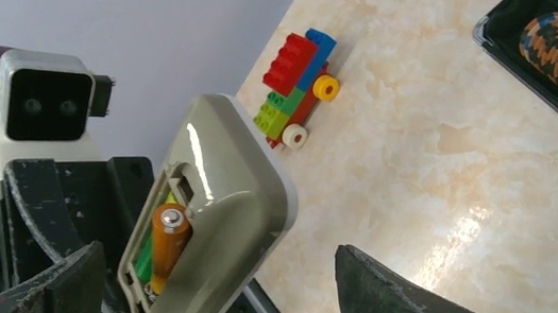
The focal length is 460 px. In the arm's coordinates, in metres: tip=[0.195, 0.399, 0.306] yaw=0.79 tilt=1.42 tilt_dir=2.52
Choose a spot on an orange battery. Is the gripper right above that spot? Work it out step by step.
Orange battery: pixel (170, 224)
Where the gripper would land: (219, 254)
Error right in the image ≈ 0.009 m (measured parallel to the ground, though from here the point appears left of the landing spot)
Error up in the image ≈ -0.001 m
Image right, in the arm's axes = (cos(yaw), sin(yaw)) = (cos(0.79), sin(0.79)) = (0.704, 0.710)
Image up, in the arm's axes = (-sin(yaw), cos(yaw)) = (-0.710, 0.704)
Move = error right × image right + error up × image up = 0.009 × (0.704, 0.710) + (-0.001) × (-0.710, 0.704) = (0.007, 0.006) m
Goal = tip + move = (0.195, 0.399) + (0.007, 0.006) = (0.202, 0.405) m
Distance to move = √(0.007² + 0.006²) = 0.009 m
Lined up (within 0.02 m)? 0.009 < 0.02, so yes
